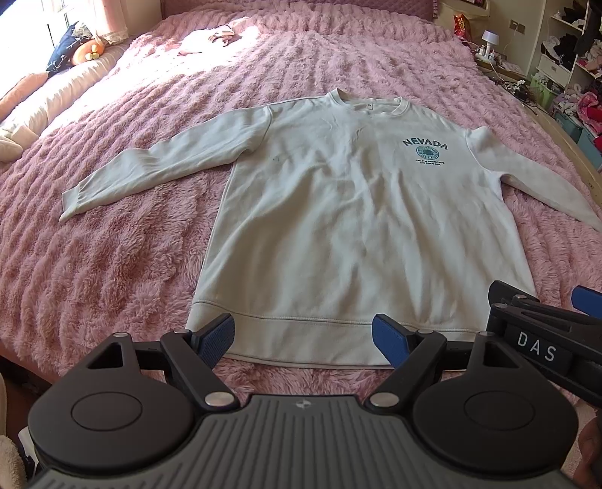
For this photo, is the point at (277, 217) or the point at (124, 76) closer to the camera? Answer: point at (277, 217)
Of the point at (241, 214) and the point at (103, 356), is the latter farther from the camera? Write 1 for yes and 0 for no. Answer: 0
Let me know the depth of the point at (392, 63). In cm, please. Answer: 85.8
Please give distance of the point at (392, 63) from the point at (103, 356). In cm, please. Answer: 116.6
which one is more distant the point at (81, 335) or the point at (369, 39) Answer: point at (369, 39)
